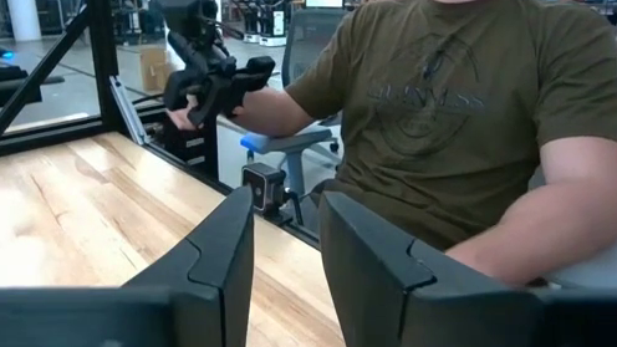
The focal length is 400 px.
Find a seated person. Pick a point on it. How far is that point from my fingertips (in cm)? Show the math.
Where the fingertips would meet: at (287, 204), depth ≈ 11.0 cm
Seated person: at (459, 93), depth ≈ 53.1 cm
Ahead = object depth - fingertip depth = 53.1 - 11.0 = 42.1 cm
Right of the fingertips ≈ 26.8 cm
Down from the fingertips ≈ -7.3 cm
Total distance = √(ahead² + right² + down²) = √(42.1² + 26.8² + (-7.3)²) = 50.4 cm
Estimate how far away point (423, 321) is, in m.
0.055
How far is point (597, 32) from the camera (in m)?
0.469
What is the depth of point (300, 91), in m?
0.705
